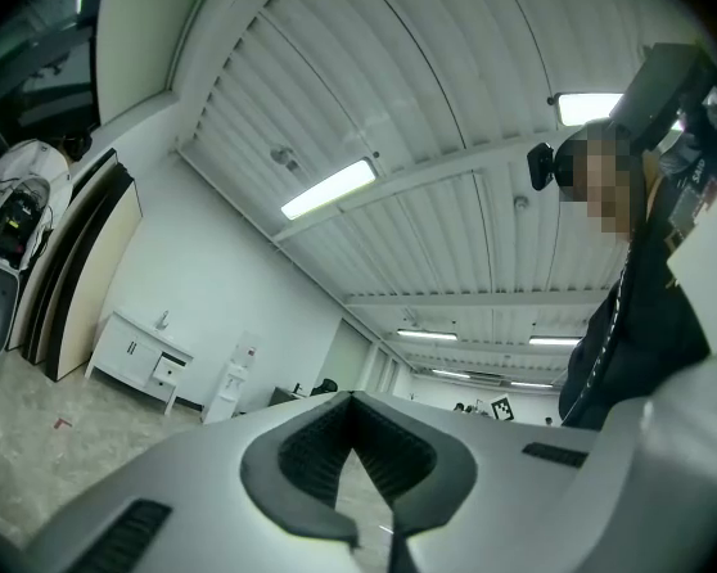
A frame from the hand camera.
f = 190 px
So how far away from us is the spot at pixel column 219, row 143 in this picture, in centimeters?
185.6 cm
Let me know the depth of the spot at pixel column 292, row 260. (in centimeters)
324.2 cm
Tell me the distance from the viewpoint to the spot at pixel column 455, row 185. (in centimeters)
159.0 cm
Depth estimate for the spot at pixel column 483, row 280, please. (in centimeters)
242.1 cm
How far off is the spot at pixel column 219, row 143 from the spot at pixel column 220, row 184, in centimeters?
59.3 cm
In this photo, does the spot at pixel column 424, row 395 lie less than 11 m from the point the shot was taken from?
yes
